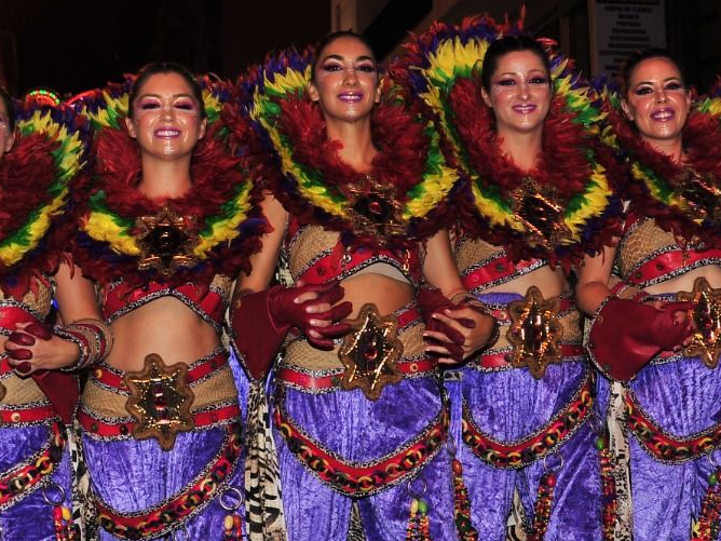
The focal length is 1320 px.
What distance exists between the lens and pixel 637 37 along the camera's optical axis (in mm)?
14417

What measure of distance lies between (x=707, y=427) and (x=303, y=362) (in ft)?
4.08

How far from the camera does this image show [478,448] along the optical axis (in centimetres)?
383

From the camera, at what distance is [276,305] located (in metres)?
3.51

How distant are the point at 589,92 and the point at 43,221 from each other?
1726 mm

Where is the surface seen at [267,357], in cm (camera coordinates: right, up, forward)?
(-25, -24, 362)

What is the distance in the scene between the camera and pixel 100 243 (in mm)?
3650

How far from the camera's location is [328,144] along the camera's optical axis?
150 inches

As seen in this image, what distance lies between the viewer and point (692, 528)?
3.97 m

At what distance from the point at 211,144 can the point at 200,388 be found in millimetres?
700

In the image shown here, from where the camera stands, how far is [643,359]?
12.3 feet

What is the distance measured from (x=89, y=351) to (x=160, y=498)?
441 mm

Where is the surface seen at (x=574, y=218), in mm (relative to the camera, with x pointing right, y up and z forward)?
(636, 154, 3877)

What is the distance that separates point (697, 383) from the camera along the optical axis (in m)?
3.91

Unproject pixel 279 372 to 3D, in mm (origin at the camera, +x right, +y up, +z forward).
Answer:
(-231, -291, 3793)

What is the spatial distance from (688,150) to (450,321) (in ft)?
3.60

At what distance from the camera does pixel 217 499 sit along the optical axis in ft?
11.9

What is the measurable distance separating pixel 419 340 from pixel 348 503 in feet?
1.67
